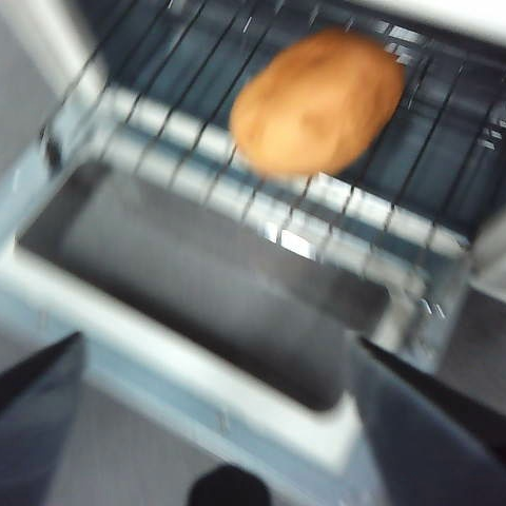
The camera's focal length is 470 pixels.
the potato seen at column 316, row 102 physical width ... 3.3 inches.
